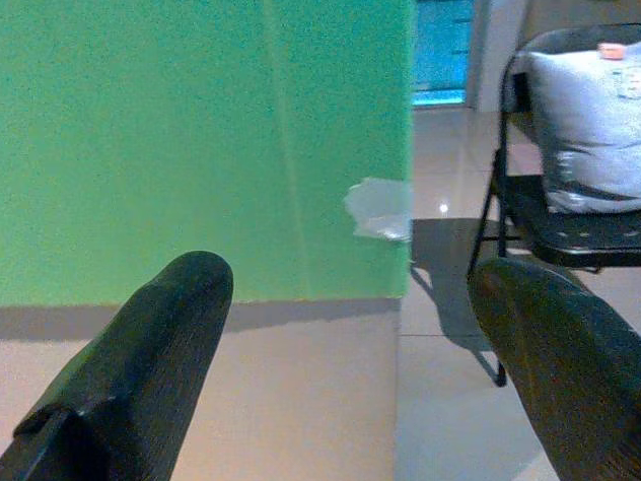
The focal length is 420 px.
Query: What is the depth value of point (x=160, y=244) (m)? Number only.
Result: 0.272
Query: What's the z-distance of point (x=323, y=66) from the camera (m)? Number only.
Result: 0.206
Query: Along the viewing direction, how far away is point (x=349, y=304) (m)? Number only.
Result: 0.303
